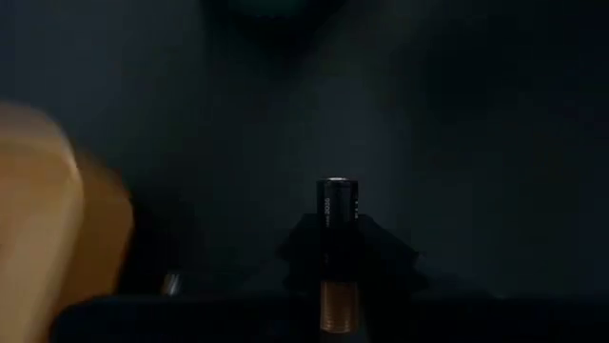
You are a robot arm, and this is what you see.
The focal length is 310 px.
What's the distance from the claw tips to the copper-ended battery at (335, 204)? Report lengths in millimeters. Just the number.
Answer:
13
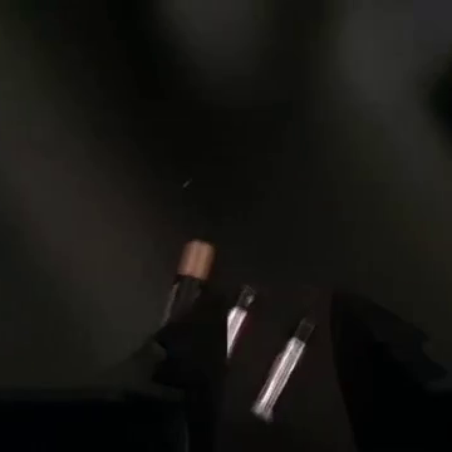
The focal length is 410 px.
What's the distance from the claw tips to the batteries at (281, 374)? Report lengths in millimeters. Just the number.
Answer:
76
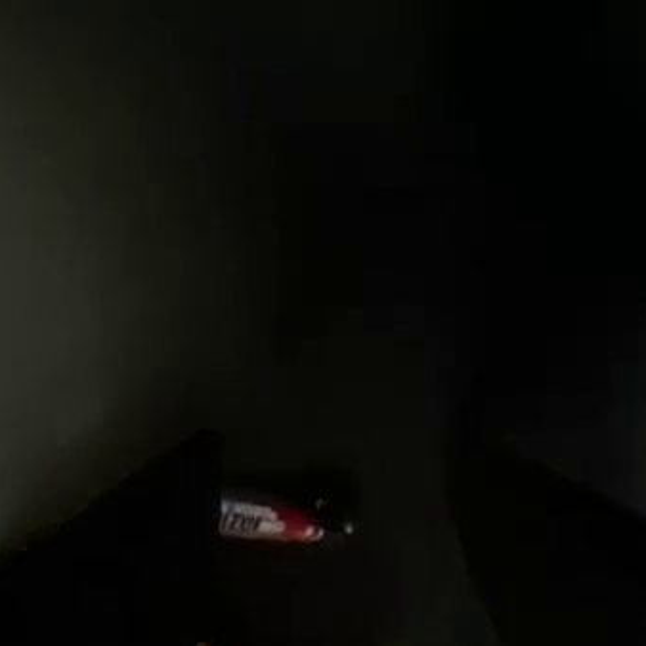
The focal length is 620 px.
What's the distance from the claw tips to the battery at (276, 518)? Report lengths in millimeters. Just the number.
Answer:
32
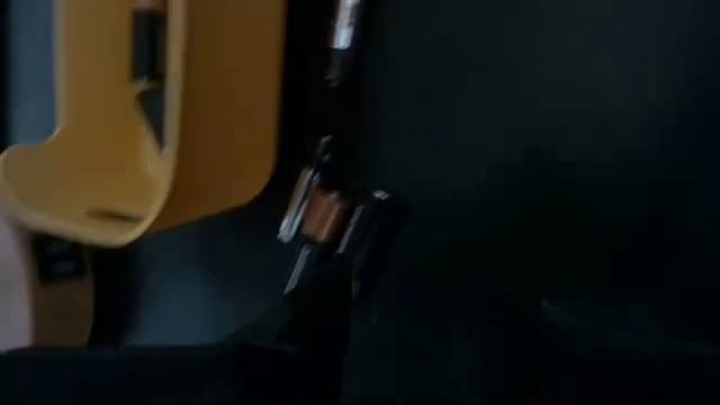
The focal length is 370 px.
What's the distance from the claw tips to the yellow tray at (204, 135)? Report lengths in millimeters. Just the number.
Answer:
71
